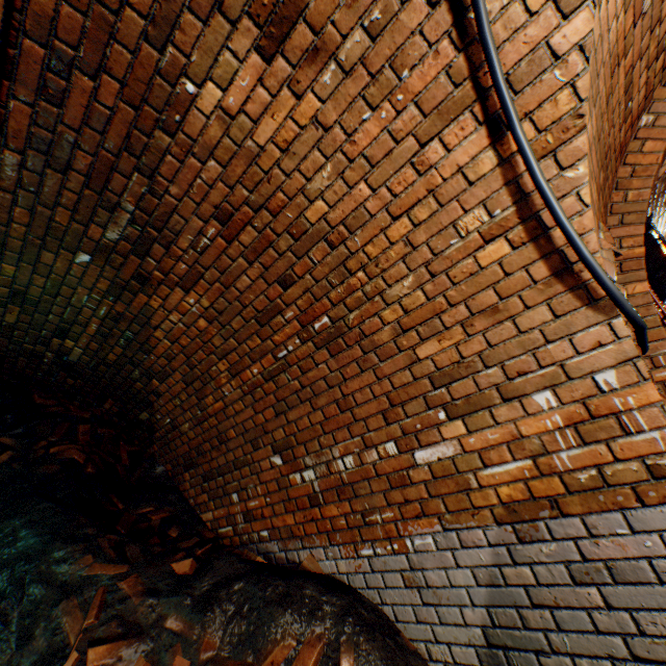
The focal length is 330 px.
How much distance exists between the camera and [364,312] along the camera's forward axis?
208 centimetres

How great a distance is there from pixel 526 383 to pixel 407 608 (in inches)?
61.4

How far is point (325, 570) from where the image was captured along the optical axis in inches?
96.9

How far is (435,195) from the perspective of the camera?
1.66 metres

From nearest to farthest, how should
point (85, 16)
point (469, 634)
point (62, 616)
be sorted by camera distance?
point (85, 16)
point (469, 634)
point (62, 616)

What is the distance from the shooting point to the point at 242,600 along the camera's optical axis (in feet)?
6.86

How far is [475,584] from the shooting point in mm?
1783

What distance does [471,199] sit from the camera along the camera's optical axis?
160 cm

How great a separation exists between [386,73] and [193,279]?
177 cm

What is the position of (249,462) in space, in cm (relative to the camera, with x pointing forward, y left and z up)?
(303, 76, -118)

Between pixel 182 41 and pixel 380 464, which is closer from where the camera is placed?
pixel 182 41

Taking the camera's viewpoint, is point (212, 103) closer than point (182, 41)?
No

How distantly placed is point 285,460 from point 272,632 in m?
1.05

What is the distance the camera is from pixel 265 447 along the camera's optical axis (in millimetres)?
2873

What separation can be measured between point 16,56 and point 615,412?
9.99ft

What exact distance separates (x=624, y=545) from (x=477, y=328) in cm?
109

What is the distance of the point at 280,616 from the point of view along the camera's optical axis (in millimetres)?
2010

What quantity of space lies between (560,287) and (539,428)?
674mm

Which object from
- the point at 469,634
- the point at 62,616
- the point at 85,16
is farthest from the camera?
the point at 62,616

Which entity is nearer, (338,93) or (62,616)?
(338,93)

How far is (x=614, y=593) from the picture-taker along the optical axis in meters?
1.42

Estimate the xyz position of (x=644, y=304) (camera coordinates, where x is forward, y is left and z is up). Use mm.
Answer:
(2377, -2225, 204)

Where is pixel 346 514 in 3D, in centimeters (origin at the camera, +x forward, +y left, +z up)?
(235, -9, -128)
